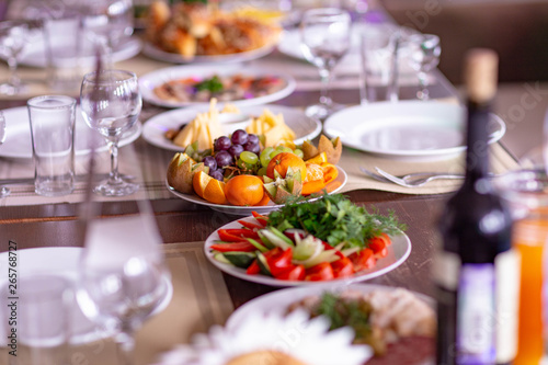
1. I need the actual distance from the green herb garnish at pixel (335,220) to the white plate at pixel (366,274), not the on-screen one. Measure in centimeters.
9.1 centimeters.
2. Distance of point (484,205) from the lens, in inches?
39.6 inches.
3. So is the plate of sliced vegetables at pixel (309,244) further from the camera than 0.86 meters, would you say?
Yes.
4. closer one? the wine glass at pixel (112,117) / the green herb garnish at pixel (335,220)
The green herb garnish.
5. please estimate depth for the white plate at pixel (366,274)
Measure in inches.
48.6 inches.
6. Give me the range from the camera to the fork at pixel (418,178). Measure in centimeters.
157.6 centimeters.
